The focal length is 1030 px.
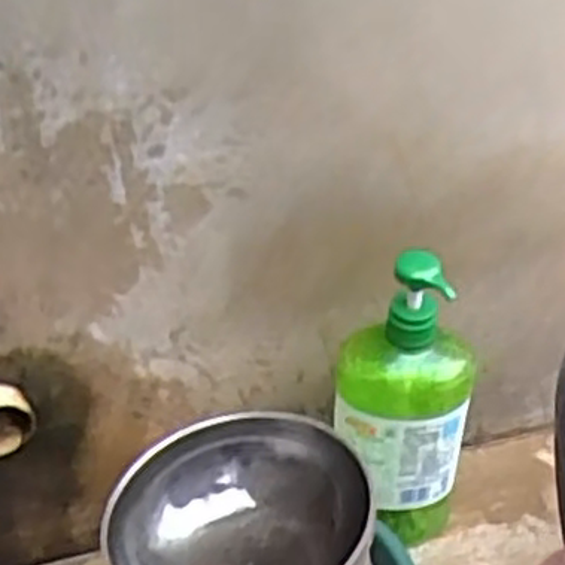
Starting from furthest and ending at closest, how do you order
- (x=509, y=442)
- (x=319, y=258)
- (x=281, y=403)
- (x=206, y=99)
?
(x=509, y=442) → (x=281, y=403) → (x=319, y=258) → (x=206, y=99)

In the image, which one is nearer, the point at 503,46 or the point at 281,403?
the point at 503,46

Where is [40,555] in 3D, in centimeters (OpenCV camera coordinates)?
(-18.6, 21.2, 80.6)

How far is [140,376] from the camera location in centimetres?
74.2

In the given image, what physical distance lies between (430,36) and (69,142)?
231mm

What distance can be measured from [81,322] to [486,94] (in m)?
0.31

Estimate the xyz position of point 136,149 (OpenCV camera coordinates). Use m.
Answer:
(-0.086, -0.079, 0.639)

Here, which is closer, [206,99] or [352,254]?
[206,99]

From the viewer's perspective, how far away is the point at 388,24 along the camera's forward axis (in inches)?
25.28

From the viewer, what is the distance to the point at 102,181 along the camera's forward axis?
64.5 cm

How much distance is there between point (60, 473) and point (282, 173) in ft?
0.92

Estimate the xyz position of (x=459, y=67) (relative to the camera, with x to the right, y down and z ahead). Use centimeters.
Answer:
(11.6, -13.9, 67.6)

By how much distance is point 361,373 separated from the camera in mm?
730

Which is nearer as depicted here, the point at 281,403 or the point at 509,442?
the point at 281,403

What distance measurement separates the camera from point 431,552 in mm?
812

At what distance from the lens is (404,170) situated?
70.4 cm

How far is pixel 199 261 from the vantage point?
69.7 centimetres

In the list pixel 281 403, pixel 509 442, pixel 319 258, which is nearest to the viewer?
pixel 319 258

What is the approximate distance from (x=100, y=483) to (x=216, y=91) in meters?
0.32

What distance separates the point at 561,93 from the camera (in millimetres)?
712

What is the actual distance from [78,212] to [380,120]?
201mm

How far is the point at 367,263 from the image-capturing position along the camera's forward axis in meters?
0.73

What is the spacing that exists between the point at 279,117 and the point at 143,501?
26.5 cm
